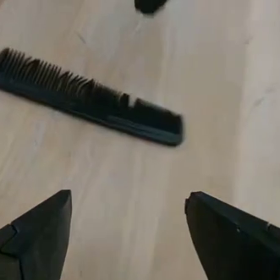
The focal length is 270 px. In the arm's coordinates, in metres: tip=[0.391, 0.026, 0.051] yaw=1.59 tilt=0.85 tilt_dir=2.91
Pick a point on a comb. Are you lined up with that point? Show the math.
Comb: pixel (85, 95)
Where the gripper would land if it went straight down: (97, 224)
Gap right in the image: about -0.010 m
Gap up in the image: about 0.081 m
Image right, in the arm's axes = (cos(yaw), sin(yaw)) = (cos(1.59), sin(1.59)) = (-0.019, 1.000)
Image up, in the arm's axes = (-sin(yaw), cos(yaw)) = (-1.000, -0.019)
Move = gap right * image right + gap up * image up = -0.010 * (-0.019, 1.000) + 0.081 * (-1.000, -0.019) = (-0.081, -0.012) m
New position = tip + move = (0.391, 0.026) + (-0.081, -0.012) = (0.310, 0.014) m
Distance to move = sqrt((-0.081)^2 + (-0.012)^2) = 0.082 m
Lined up (within 0.02 m)? 0.082 >= 0.02, so no
